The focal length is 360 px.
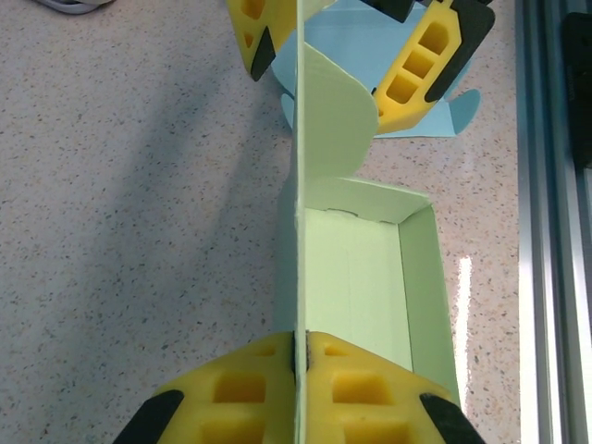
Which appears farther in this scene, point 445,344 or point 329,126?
point 445,344

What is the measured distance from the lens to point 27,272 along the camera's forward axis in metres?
0.288

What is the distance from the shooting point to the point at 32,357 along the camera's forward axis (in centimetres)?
26.2

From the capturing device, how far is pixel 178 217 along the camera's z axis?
1.006 feet

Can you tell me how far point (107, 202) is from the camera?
313mm

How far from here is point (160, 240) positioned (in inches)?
11.75

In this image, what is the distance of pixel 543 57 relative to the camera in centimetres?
38.1

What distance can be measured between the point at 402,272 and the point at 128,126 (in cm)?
28.6

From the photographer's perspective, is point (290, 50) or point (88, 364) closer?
point (88, 364)

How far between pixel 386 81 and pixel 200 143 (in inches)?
8.76

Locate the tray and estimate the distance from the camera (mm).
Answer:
(356, 278), 256 mm

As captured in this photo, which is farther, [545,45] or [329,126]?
[545,45]

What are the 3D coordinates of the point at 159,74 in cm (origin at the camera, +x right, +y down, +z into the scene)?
(-14.2, -15.3, 37.3)

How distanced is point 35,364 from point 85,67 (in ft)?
0.966

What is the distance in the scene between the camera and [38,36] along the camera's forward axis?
0.397 m

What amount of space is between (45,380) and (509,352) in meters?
0.336

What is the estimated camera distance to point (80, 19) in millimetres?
408

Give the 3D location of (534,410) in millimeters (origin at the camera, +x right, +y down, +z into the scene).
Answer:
(164, 130, 246)
